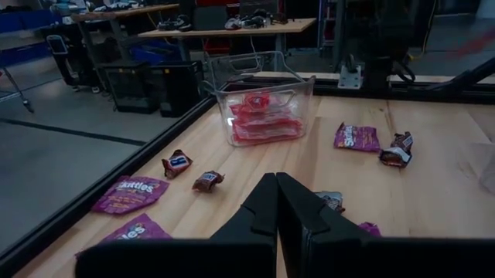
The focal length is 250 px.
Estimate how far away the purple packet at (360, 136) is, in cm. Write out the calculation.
Real span ~ 6.6 cm
Endpoints: (336, 134), (377, 139)
Span in the image = sqrt((377 - 336)**2 + (139 - 134)**2) = 41 px
Depth = focal length * real span / span in the image = 250 * 6.6 / 41 = 40.2 cm
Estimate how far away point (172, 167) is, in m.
0.382
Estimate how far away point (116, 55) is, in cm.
331.2
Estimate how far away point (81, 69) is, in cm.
334.5
